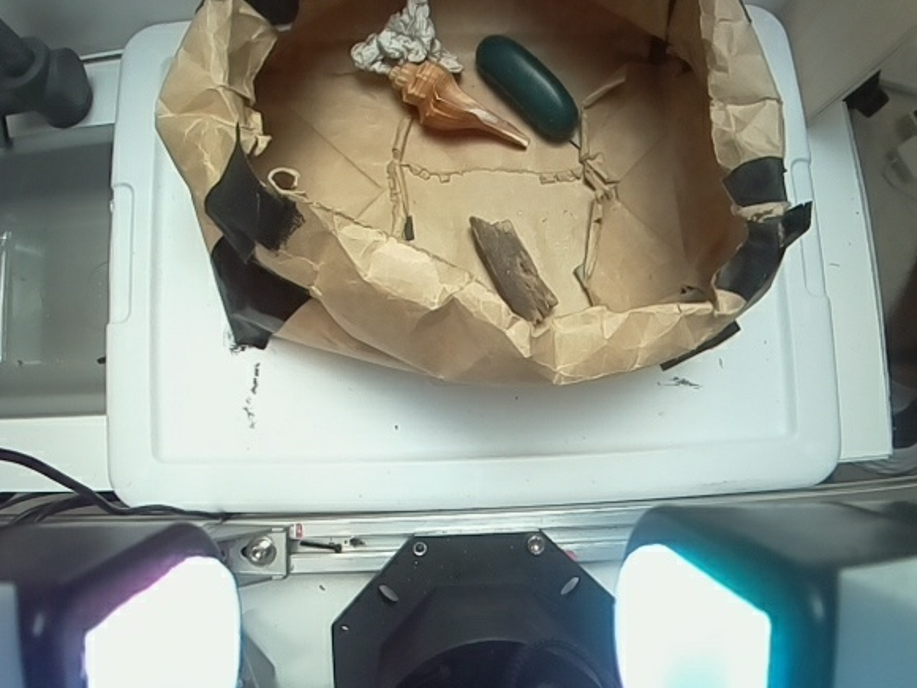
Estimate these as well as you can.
Work out how far the crumpled white wad located at <402, 43> is from the camera's viewpoint. I need it in m. Roughly is fine.
Answer: 0.28
real length of the green case located at <527, 86> in m? Roughly is fine.
Answer: 0.08
Determine the physical width of the green case located at <527, 86>. I need it in m. Roughly is fine.
Answer: 0.03
